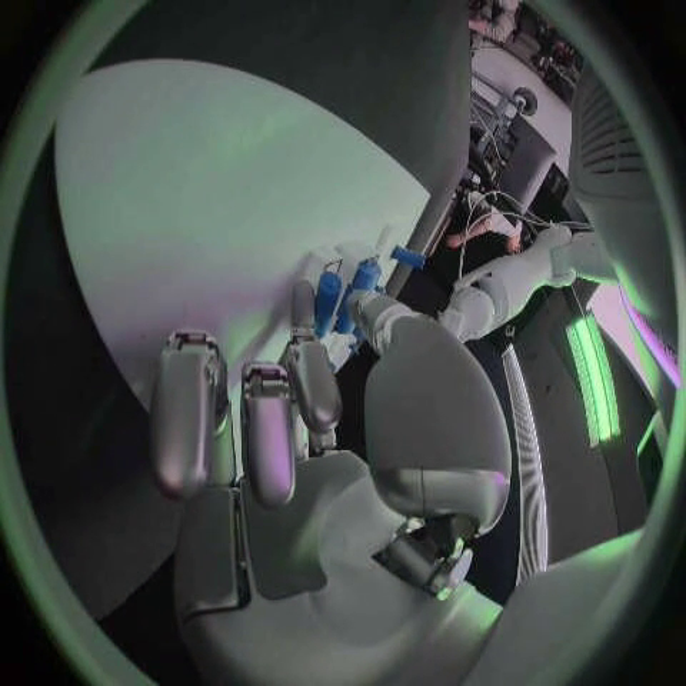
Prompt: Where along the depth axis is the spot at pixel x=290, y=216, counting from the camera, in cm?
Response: About 8.6 cm from the camera.

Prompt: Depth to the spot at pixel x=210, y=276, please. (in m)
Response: 0.068 m from the camera.

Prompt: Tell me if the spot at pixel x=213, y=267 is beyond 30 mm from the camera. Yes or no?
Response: Yes

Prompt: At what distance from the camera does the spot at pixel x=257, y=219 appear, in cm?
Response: Looks like 7.3 cm.

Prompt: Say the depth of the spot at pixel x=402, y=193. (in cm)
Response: Its depth is about 17.7 cm.

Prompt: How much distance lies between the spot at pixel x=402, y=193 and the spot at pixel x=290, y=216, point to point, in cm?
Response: About 15.2 cm.

